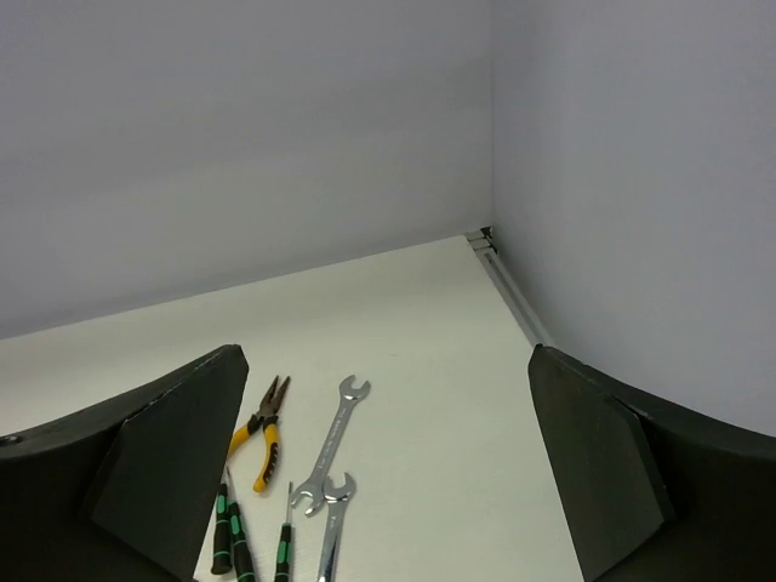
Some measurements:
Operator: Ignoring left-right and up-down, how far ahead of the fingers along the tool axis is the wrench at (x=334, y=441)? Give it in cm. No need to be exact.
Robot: Still 15 centimetres.
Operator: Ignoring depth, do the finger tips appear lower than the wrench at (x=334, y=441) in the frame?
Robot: No.
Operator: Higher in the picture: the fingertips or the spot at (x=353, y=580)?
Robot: In the picture, the fingertips appear higher than the spot at (x=353, y=580).
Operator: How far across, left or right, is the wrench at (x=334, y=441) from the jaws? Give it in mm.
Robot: About 59 millimetres to the left.
